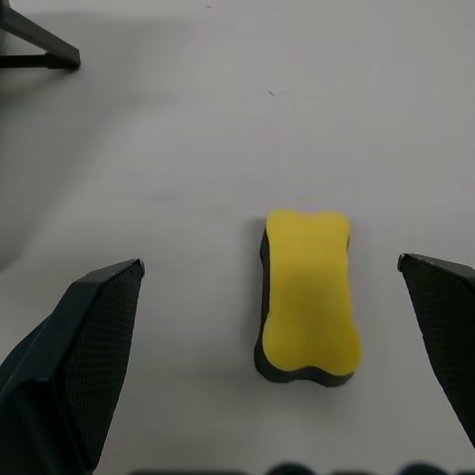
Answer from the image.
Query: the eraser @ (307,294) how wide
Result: 3.4 centimetres
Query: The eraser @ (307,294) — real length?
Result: 6.9 centimetres
